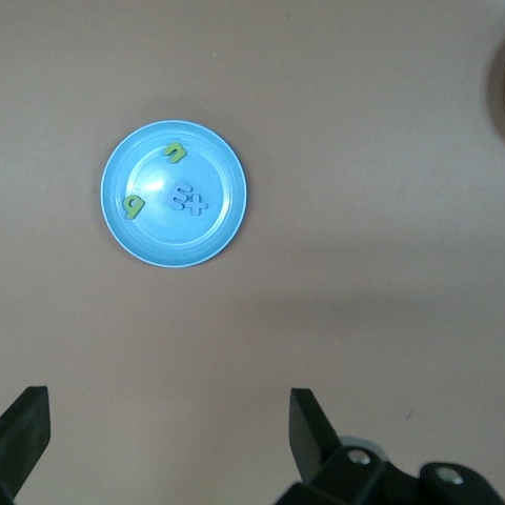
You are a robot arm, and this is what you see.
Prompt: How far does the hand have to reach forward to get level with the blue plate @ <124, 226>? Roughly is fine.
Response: Roughly 42 cm.

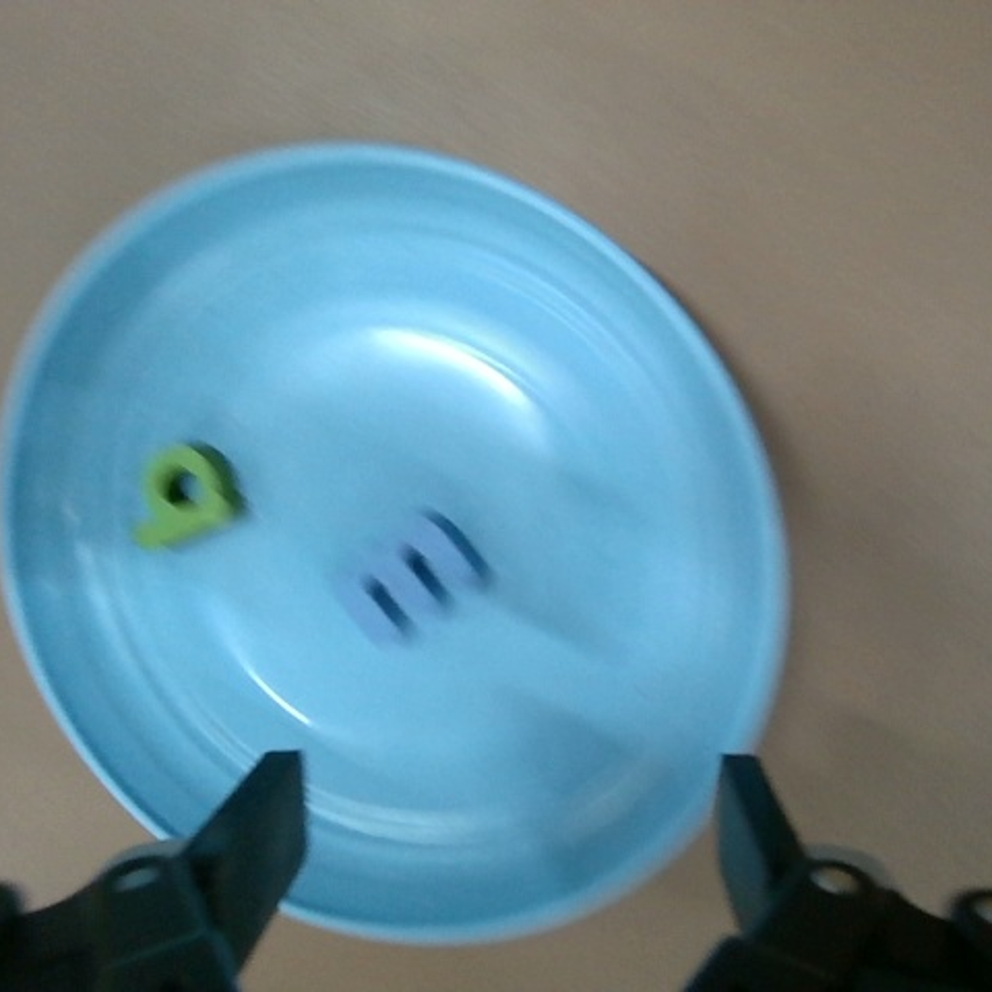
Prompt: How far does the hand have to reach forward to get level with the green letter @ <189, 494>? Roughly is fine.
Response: Roughly 6 cm.

